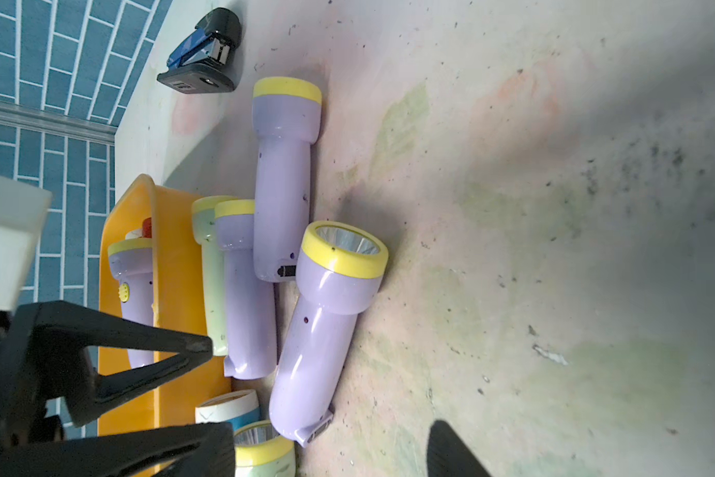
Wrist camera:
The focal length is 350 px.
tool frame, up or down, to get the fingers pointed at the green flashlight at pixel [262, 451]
down
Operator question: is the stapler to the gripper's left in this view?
yes
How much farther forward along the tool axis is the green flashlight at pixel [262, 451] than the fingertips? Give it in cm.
7.9
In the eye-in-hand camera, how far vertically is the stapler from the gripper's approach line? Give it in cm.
up 7.1
